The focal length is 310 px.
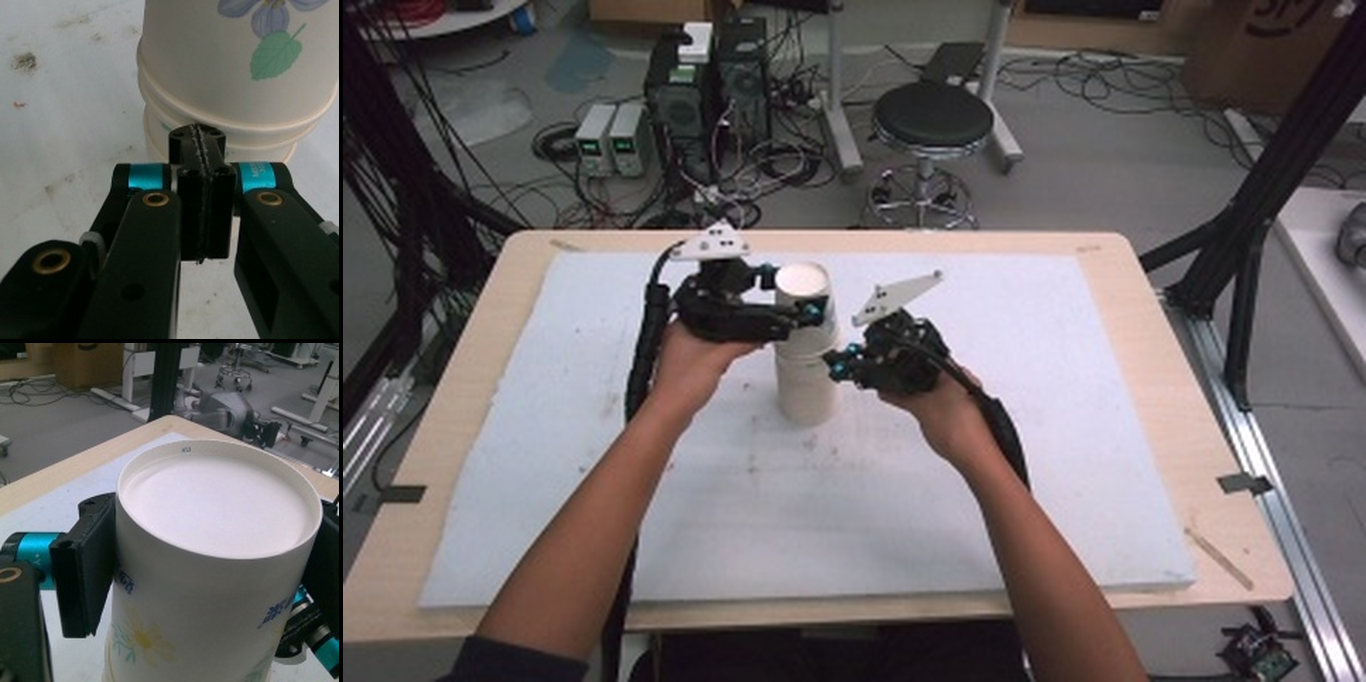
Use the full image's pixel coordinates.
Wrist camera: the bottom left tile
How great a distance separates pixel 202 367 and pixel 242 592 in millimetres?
3739

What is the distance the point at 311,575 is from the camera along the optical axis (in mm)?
94

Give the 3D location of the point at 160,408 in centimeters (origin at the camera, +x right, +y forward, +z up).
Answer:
(-4.0, 136.9, 46.3)

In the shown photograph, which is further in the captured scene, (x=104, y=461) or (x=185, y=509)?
(x=104, y=461)

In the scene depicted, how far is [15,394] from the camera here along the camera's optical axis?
7.222 feet

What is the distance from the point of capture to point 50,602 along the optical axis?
28.0 cm

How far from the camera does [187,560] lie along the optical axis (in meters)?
0.074

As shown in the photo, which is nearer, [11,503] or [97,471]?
[11,503]

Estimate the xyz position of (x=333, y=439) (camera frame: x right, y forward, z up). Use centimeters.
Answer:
(122.2, 223.3, 54.0)

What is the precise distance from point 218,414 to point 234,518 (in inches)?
73.68

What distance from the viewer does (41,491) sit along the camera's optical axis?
0.415 m

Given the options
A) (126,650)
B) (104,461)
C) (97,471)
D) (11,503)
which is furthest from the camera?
(104,461)

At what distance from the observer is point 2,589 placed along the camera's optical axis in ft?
0.208

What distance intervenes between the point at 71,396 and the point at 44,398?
0.200m

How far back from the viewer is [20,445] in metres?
1.690

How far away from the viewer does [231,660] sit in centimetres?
8.8

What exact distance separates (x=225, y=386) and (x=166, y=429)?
8.622 feet
